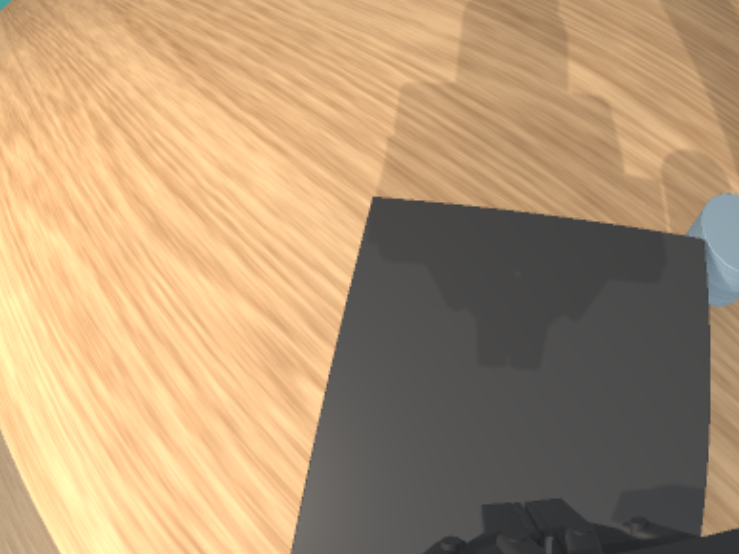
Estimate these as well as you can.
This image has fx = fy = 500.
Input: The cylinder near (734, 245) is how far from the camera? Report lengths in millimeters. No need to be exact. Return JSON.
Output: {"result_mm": 197}
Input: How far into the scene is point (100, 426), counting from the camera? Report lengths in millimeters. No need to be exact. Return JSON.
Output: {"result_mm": 261}
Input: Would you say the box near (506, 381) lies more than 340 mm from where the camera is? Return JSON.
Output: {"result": false}
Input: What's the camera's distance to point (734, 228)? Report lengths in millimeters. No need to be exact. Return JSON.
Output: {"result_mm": 201}
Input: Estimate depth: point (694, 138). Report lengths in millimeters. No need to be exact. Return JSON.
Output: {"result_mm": 273}
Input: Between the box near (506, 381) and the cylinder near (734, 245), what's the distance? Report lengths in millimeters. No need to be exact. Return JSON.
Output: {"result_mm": 134}
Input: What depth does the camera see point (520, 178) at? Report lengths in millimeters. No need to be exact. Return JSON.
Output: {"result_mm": 280}
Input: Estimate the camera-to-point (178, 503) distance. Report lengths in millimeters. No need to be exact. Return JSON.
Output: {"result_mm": 234}
